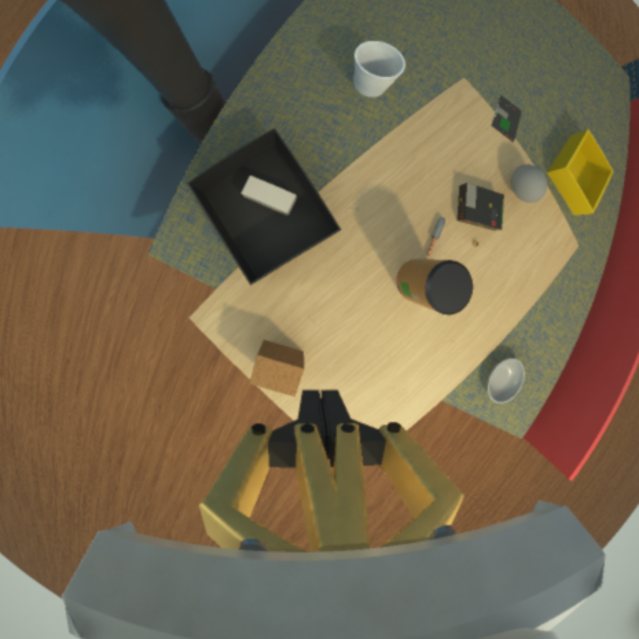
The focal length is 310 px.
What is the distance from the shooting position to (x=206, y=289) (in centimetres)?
109.5

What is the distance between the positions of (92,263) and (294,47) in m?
1.137

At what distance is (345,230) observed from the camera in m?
0.444

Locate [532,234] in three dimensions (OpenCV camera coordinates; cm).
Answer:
(38.9, -15.3, 46.3)

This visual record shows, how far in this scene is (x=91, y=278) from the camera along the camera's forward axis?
104.8 cm

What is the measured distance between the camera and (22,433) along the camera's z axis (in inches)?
45.86

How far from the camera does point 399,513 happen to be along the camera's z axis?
1.368 metres

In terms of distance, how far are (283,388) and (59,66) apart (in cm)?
49.3

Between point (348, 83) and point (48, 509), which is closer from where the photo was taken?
point (348, 83)

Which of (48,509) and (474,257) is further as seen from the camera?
(48,509)

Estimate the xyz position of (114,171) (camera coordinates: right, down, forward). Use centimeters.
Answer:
(-32.9, -24.4, 39.0)

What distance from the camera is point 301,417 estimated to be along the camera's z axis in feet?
0.339

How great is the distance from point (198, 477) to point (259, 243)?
1.271 meters

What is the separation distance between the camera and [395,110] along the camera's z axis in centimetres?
41.2

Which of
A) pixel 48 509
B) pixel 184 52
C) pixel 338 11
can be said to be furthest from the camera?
pixel 48 509

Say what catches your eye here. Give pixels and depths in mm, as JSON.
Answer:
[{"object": "box", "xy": [278, 368], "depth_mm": 397}, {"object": "bowl", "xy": [506, 381], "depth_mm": 510}, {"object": "can", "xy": [436, 285], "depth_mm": 344}, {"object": "bin", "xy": [256, 220], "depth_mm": 430}, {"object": "plug", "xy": [436, 234], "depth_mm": 441}, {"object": "cup", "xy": [377, 63], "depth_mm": 367}]

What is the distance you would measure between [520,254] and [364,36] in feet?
1.540

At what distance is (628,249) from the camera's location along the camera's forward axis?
491mm
